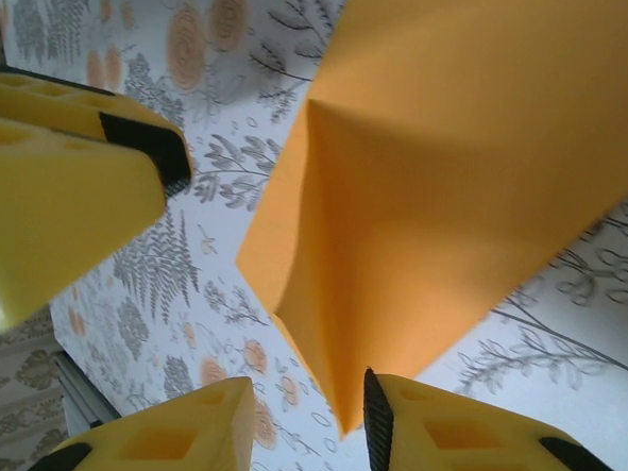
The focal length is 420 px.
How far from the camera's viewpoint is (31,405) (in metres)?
0.65

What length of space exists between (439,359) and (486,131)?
7.1 cm

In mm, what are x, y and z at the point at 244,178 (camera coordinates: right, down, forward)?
(-32, -27, 193)

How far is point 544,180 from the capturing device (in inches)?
3.97

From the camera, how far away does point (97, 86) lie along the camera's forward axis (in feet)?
1.03

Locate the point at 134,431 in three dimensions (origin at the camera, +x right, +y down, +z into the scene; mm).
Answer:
(-30, 33, 68)

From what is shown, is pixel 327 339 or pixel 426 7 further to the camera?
pixel 327 339

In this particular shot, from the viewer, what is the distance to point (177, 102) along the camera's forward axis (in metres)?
0.23

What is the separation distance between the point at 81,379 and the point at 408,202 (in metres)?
0.59

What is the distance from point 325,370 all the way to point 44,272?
11.6cm

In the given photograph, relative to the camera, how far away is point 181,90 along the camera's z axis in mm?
223

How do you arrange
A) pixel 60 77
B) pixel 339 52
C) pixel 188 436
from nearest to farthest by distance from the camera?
pixel 188 436 → pixel 339 52 → pixel 60 77

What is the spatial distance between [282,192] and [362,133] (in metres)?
0.05

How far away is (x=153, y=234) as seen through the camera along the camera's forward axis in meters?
0.28

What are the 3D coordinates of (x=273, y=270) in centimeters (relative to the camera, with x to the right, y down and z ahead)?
(-1.8, 1.6, 18.7)

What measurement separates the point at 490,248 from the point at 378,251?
3.8 centimetres

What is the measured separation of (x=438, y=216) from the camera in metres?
0.12

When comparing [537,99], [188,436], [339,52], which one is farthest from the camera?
[339,52]

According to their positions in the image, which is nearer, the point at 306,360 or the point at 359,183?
the point at 359,183

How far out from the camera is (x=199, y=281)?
24.4 cm

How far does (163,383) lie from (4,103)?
0.858 feet

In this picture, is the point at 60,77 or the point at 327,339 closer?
the point at 327,339

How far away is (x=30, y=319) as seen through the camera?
63.3cm
